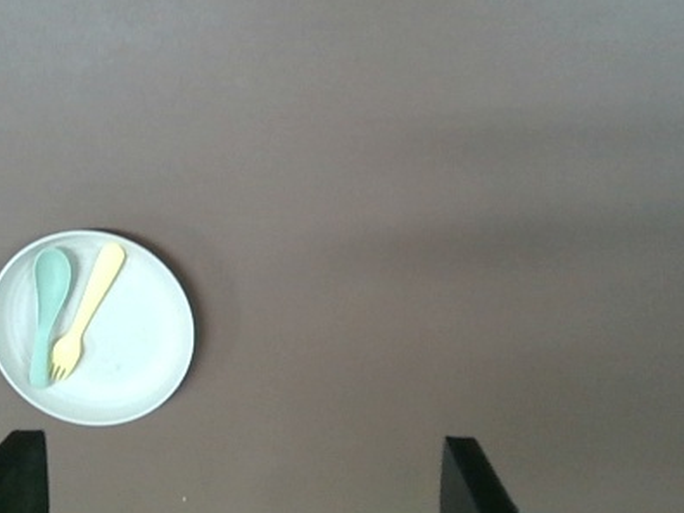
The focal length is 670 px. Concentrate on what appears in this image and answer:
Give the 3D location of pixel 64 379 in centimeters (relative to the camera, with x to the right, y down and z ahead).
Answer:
(-27.8, 12.3, 65.6)

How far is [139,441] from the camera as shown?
0.687 metres

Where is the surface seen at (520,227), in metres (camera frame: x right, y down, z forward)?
(0.169, -0.029, 0.650)

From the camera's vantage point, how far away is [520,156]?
2.072ft

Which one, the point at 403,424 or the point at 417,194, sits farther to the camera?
the point at 403,424

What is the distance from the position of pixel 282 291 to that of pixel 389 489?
0.245m

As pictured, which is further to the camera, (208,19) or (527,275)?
(527,275)

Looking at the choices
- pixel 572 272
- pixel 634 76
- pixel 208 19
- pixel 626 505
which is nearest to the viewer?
pixel 208 19

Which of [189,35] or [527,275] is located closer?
[189,35]

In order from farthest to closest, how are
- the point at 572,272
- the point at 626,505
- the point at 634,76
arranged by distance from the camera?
the point at 626,505
the point at 572,272
the point at 634,76

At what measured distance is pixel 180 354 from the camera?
648 mm

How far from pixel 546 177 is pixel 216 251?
31.8 centimetres

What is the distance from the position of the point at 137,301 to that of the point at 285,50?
0.278m

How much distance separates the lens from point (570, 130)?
0.628 metres

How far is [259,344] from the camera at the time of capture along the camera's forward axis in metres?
0.666

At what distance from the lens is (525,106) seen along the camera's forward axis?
61.9 cm

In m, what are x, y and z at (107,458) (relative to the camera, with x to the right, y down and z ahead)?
(-0.244, 0.211, 0.690)

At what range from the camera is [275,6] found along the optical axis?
0.579 meters

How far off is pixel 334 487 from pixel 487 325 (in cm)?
23.5

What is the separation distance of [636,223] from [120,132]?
1.622ft

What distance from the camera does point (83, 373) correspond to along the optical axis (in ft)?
2.166

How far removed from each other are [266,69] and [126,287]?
0.813 feet

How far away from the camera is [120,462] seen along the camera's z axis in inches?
27.26
